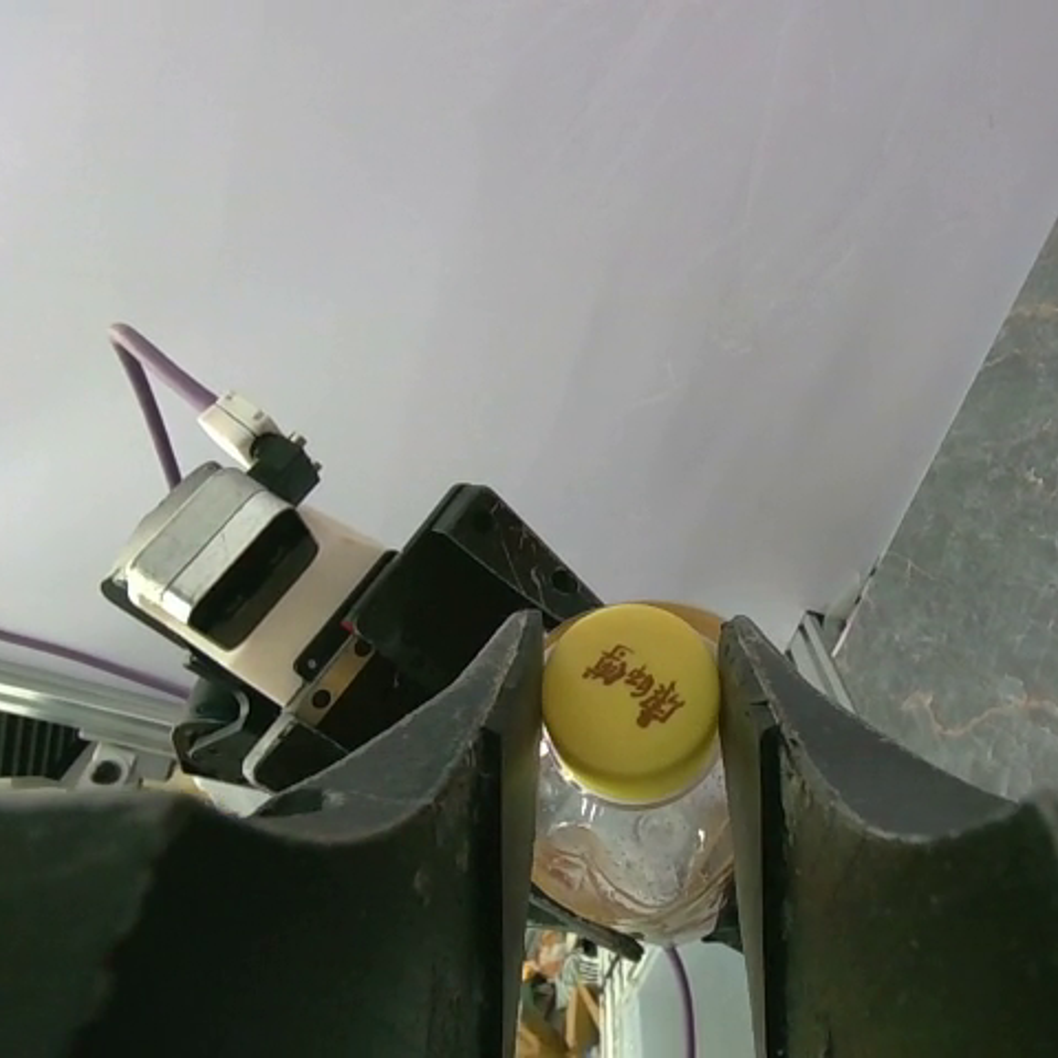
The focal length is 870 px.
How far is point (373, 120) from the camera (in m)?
0.616
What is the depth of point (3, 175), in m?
0.610
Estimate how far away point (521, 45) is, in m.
0.604
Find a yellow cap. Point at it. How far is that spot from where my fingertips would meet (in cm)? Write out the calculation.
Where the fingertips would meet: at (632, 634), depth ≈ 14.9 cm
Yellow cap: at (631, 699), depth ≈ 13.2 cm
Forward = object depth − fingertip depth = 13.2 − 14.9 = -1.7 cm
Right of the fingertips ≈ 0.0 cm
Down from the fingertips ≈ 0.8 cm
Straight-line distance = √(forward² + right² + down²) = √((-1.7)² + 0.0² + 0.8²) = 1.9 cm
